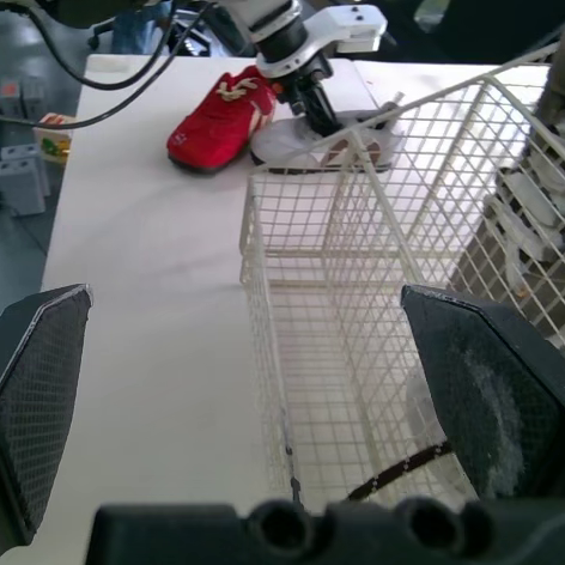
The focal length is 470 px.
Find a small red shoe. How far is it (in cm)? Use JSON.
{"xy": [211, 138], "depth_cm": 47.6}
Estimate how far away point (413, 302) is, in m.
0.099
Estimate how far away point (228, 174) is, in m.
0.495
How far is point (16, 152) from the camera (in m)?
1.370
